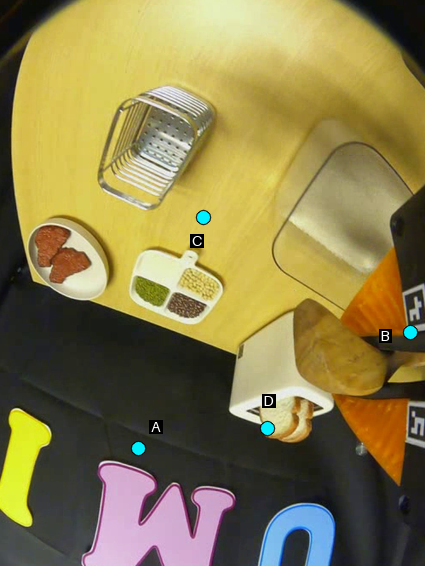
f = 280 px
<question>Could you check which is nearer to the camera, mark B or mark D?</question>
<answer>mark B</answer>
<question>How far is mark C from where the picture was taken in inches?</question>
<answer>15.4 in</answer>
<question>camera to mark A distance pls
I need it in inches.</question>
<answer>21.5 in</answer>
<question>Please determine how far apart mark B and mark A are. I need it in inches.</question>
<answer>26.6 in</answer>
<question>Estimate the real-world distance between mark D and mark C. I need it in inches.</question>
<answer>14.2 in</answer>
